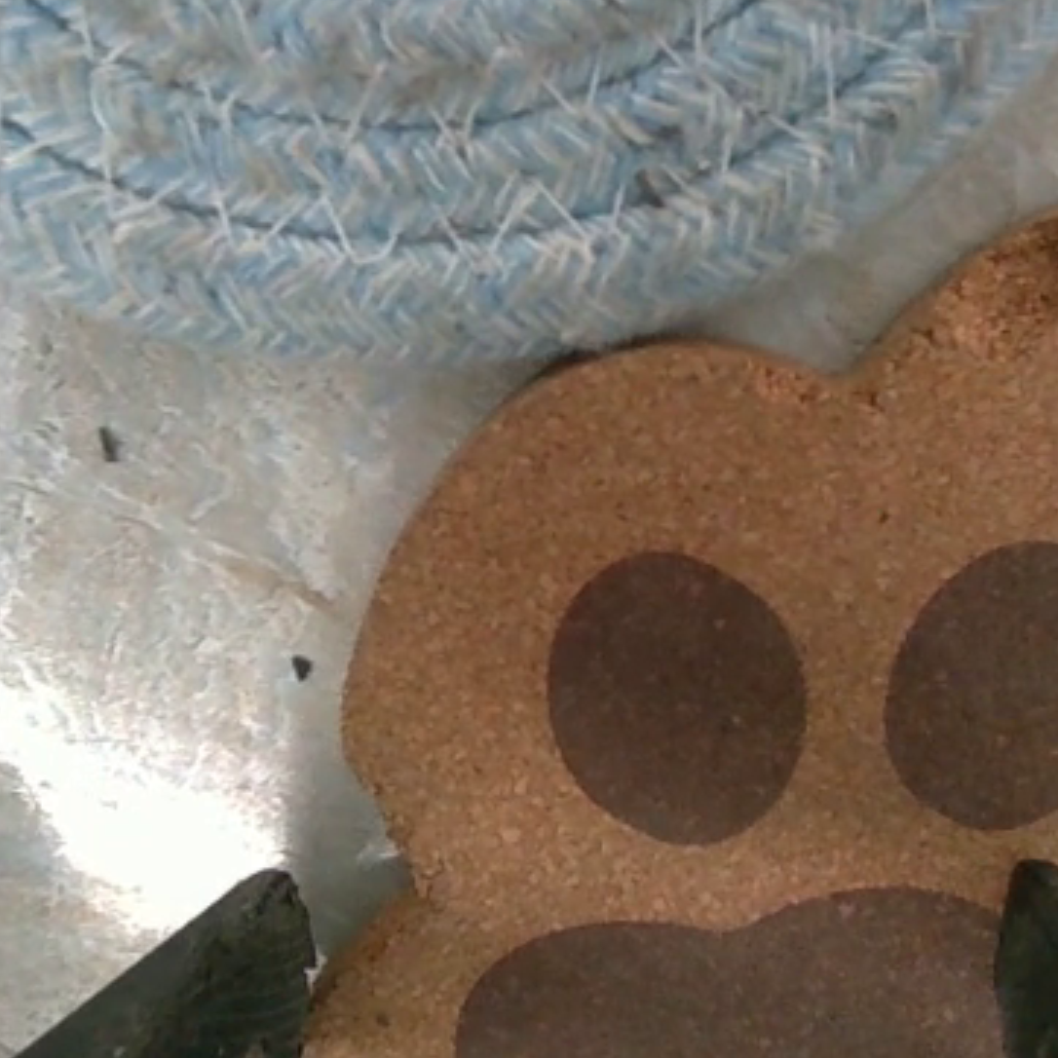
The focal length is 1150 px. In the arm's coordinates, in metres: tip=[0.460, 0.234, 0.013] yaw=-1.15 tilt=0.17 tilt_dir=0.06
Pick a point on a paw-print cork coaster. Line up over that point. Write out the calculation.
Paw-print cork coaster: at (913, 773)
Spot straight below the gripper: (655, 926)
Error right in the picture: about 0.021 m
Error up in the picture: about 0.015 m
Picture right, in the arm's axes = (cos(yaw), sin(yaw)) = (cos(-1.15), sin(-1.15)) = (0.408, -0.913)
Picture up, in the arm's axes = (-sin(yaw), cos(yaw)) = (0.913, 0.408)
Move = error right * picture right + error up * picture up = 0.021 * (0.408, -0.913) + 0.015 * (0.913, 0.408) = (0.022, -0.013) m
Target = tip + move = (0.460, 0.234) + (0.022, -0.013) = (0.482, 0.221) m
Length of the move = sqrt(0.022^2 + (-0.013)^2) = 0.026 m
Lined up already (within 0.02 m)? 0.026 >= 0.02, so no
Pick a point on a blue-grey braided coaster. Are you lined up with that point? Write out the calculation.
Blue-grey braided coaster: at (472, 42)
Spot straight below the gripper: (655, 926)
Error right in the picture: about -0.011 m
Error up in the picture: about 0.068 m
Picture right, in the arm's axes = (cos(yaw), sin(yaw)) = (cos(-1.15), sin(-1.15)) = (0.408, -0.913)
Picture up, in the arm's axes = (-sin(yaw), cos(yaw)) = (0.913, 0.408)
Move = error right * picture right + error up * picture up = -0.011 * (0.408, -0.913) + 0.068 * (0.913, 0.408) = (0.058, 0.038) m
Target = tip + move = (0.460, 0.234) + (0.058, 0.038) = (0.518, 0.272) m
Length of the move = sqrt(0.058^2 + 0.038^2) = 0.069 m
Lined up (within 0.02 m)? 0.069 >= 0.02, so no
